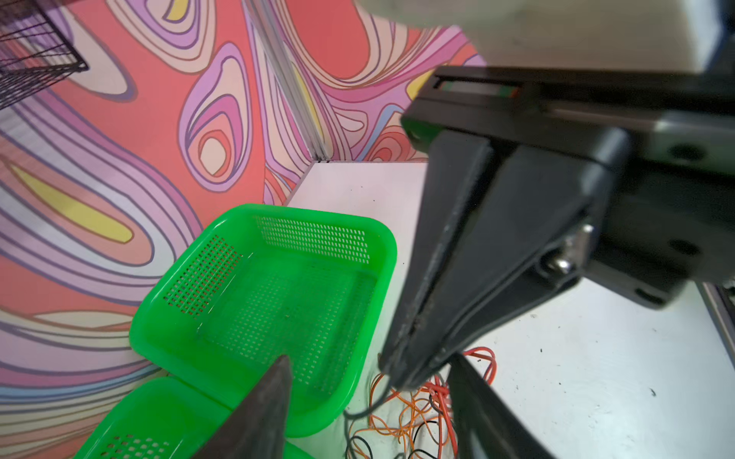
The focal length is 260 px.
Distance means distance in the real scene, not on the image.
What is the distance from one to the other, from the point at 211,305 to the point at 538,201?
0.553 m

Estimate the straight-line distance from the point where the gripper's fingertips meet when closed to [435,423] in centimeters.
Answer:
3.3

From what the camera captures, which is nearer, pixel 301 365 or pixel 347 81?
pixel 301 365

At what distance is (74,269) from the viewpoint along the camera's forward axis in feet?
1.118

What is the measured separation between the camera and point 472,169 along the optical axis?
0.253ft

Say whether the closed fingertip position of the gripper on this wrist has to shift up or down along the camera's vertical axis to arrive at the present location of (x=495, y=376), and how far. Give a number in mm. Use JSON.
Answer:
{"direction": "down", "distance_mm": 125}

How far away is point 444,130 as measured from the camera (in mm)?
89

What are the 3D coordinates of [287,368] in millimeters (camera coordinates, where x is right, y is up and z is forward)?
(-27, -45, 86)

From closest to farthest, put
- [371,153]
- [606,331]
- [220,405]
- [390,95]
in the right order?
[220,405] → [606,331] → [390,95] → [371,153]

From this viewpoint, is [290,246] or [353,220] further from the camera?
[290,246]

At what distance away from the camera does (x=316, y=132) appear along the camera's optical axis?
0.733 meters

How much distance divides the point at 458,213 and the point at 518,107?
0.033 m

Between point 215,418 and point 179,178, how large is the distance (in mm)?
364

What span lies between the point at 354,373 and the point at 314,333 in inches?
6.16

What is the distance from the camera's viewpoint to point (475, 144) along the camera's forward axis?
78 millimetres

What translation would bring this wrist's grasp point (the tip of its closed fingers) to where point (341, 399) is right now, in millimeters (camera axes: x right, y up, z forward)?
(-27, -111, 162)

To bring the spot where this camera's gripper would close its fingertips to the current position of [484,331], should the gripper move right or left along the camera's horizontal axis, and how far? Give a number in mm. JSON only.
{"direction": "right", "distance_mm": 43}

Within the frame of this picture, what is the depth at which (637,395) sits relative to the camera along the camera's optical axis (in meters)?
0.279

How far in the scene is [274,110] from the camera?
624 millimetres

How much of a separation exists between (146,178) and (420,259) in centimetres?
49.7

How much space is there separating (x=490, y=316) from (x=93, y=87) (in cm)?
52.6

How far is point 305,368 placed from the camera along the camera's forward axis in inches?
14.75

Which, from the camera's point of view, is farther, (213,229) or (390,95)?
(390,95)

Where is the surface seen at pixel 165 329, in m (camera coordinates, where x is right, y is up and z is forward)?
(-0.323, -0.153, 0.405)

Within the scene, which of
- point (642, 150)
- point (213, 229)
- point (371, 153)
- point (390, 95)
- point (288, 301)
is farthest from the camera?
point (371, 153)

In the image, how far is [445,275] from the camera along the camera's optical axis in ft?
0.253

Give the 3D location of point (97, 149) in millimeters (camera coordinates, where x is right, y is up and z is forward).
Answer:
(-374, 97, 353)
